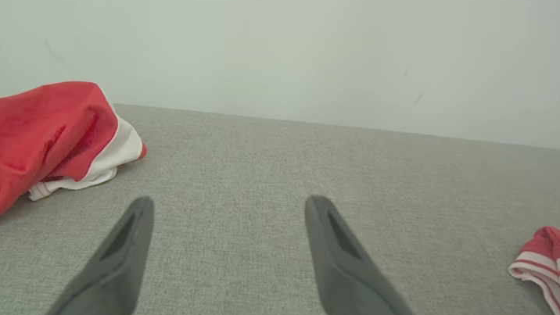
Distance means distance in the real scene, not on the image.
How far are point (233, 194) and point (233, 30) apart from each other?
1.163 ft

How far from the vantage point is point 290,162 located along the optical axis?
13.78 inches

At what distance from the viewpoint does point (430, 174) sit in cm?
36.9

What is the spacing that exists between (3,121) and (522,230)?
38.9 centimetres

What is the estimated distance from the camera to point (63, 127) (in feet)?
0.828

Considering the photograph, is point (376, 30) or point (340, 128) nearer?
point (340, 128)

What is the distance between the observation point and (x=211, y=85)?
23.78 inches

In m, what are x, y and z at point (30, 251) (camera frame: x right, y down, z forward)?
(-0.157, 0.058, 0.213)

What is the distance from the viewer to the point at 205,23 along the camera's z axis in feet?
1.855

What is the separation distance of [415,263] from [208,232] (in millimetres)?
139

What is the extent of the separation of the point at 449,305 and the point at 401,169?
0.158 meters

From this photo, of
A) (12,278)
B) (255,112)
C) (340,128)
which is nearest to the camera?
(12,278)

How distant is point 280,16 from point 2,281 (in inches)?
19.45

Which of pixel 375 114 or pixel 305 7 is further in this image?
pixel 375 114

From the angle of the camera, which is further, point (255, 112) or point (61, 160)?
point (255, 112)

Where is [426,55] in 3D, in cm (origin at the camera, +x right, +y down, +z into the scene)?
(21.5, -15.1, 61.5)

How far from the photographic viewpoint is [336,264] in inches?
3.27

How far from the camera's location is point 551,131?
684 mm

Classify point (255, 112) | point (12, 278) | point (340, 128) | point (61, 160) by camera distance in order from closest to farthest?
1. point (12, 278)
2. point (61, 160)
3. point (340, 128)
4. point (255, 112)

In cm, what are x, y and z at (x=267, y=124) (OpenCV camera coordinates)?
(-1.5, -3.7, 43.8)

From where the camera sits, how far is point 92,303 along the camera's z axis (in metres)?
0.070

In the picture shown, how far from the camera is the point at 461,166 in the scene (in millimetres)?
397

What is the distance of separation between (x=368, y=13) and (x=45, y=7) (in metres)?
0.469
